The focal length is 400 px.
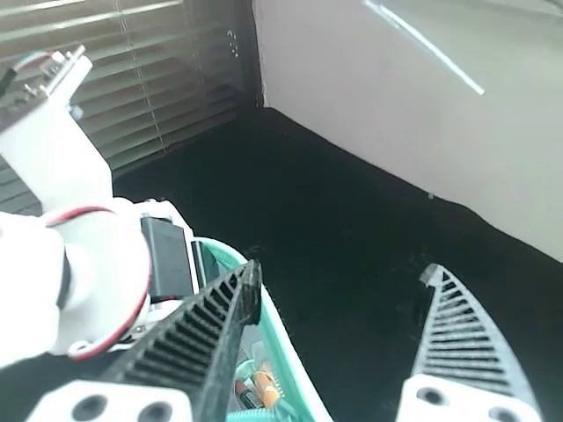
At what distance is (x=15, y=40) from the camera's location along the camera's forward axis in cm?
59.6

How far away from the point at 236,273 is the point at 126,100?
2.466 feet

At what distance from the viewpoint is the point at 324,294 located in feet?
1.993

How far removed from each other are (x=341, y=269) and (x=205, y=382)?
56.5 cm

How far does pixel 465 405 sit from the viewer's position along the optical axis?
0.236ft

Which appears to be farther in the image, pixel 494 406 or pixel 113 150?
pixel 113 150

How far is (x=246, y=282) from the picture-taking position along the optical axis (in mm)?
127

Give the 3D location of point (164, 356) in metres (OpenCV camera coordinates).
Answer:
(-0.029, 0.033, 0.091)

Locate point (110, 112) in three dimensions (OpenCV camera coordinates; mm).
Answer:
(-350, -190, 763)

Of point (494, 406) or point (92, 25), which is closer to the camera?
point (494, 406)

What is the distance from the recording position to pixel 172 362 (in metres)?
0.091

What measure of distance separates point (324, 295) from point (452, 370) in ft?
1.744

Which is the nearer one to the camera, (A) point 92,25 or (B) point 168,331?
(B) point 168,331

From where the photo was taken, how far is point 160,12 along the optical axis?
0.742 meters

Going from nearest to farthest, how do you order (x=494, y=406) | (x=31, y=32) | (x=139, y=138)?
1. (x=494, y=406)
2. (x=31, y=32)
3. (x=139, y=138)

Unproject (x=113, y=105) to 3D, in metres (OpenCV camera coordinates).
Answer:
(-0.343, -0.203, 0.762)

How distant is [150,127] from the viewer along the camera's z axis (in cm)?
84.0

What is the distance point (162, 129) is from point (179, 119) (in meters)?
0.045

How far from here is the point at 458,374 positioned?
8.3cm

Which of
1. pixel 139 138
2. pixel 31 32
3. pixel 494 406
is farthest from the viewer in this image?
pixel 139 138

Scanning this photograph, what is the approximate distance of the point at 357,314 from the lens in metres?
0.575
